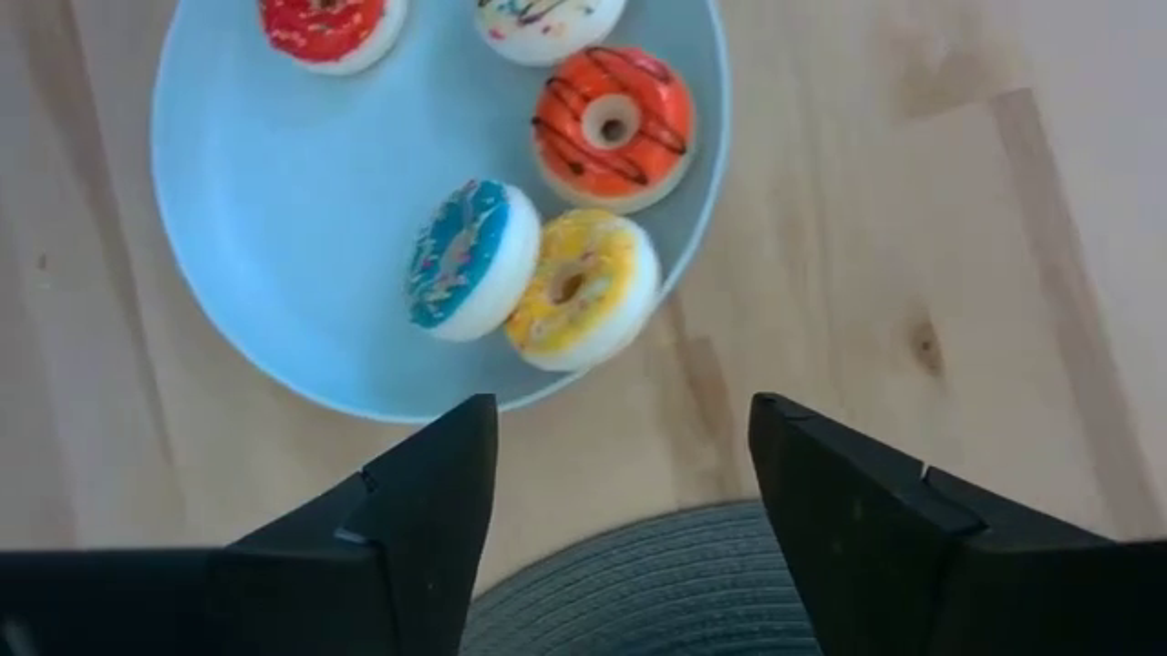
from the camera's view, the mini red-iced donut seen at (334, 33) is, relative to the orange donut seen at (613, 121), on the left.
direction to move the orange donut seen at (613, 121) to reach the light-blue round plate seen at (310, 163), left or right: left
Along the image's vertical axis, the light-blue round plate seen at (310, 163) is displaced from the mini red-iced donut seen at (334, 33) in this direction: down.
